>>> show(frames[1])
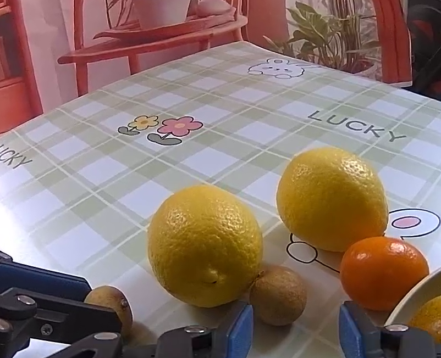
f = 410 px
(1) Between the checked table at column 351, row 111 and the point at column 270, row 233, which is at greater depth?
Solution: checked table at column 351, row 111
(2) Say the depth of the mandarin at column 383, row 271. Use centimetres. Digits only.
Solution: 17.1
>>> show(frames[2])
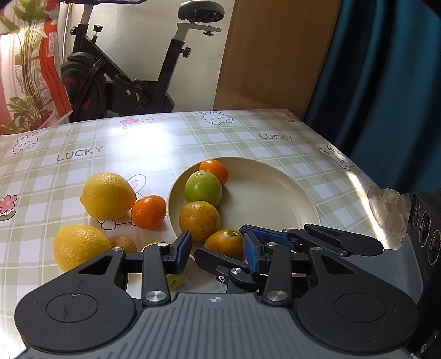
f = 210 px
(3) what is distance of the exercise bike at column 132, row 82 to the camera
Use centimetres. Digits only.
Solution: 74.2
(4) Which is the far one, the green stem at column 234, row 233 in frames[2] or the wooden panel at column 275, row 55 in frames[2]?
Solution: wooden panel
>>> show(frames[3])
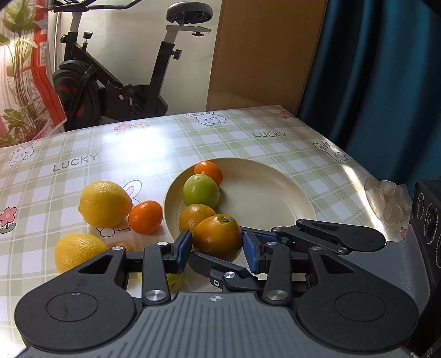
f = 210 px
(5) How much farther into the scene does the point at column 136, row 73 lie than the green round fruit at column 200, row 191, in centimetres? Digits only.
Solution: 89.8
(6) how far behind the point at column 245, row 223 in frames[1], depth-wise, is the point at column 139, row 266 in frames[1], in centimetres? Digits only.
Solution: 4.5
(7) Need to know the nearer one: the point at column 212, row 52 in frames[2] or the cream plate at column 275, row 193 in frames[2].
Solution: cream plate at column 275, row 193 in frames[2]
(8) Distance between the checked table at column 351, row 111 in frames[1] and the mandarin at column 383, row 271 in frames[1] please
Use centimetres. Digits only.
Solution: 24.6
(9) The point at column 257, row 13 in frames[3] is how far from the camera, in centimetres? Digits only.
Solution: 44.3
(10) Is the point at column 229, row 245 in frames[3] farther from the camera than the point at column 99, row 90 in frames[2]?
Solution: No
